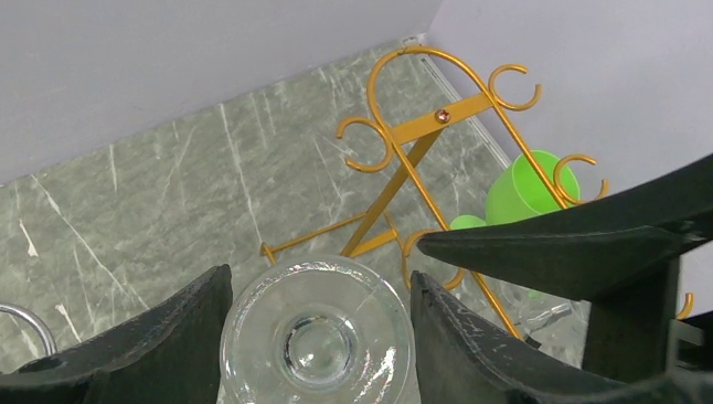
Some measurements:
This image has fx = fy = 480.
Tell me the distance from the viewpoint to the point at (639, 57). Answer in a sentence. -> It's roughly 56.9cm from the lens.
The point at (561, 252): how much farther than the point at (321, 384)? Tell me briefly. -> By about 2.7cm.
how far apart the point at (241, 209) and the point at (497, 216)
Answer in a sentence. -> They're about 30.7cm apart.
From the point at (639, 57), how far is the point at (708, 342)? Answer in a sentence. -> I get 52.1cm.
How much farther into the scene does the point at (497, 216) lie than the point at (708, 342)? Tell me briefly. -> By about 40.4cm.
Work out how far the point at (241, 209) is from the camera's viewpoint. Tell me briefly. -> 58.8cm.
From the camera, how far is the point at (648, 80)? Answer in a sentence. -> I'd estimate 57.0cm.
